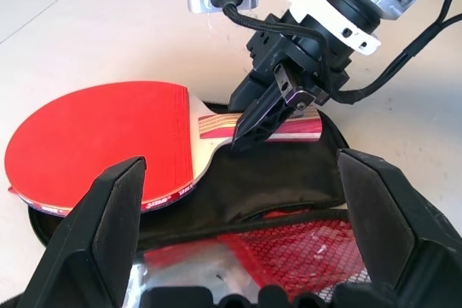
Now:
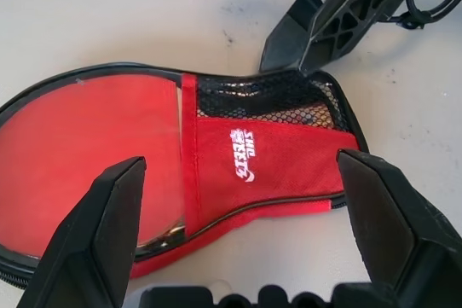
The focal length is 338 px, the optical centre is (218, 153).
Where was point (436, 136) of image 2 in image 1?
[429, 153]
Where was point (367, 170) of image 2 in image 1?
on the gripper
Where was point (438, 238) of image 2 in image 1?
on the gripper
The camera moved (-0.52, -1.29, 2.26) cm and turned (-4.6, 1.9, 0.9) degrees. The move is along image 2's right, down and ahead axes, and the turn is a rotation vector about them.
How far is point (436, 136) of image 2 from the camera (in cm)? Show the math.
Match in image 1: (429, 153)
Lens distortion: small
Corrected for the turn = (429, 153) rotated by (4.6, -1.9, -0.9) degrees = (414, 123)
Shift in x = 414 - 436 = -22 px
Pixels from centre = 414 - 218 = 196 px
Depth = (focal length × move right - pixels from centre × move ahead) / shift = (338 × (-0.52) - 196 × 2.26) / (-22) = (-175.76 - 442.96) / (-22) = -618.72 / (-22) = 28.1 cm
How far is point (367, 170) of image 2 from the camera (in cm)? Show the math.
Match in image 1: it moves with the camera, so can't triangulate
Depth by eye ≈ 10.3 cm
